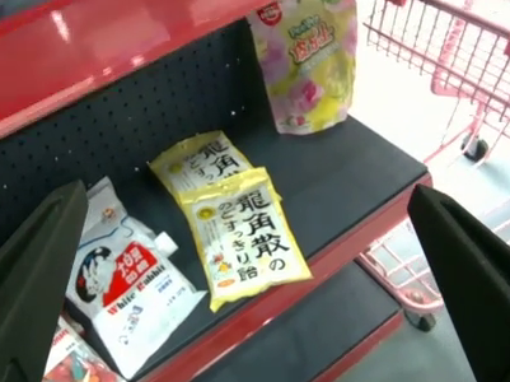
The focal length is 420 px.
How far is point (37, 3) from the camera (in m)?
0.178
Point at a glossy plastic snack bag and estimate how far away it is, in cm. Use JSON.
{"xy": [305, 26], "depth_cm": 60.3}
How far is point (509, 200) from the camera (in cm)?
110.1
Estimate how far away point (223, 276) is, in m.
0.531
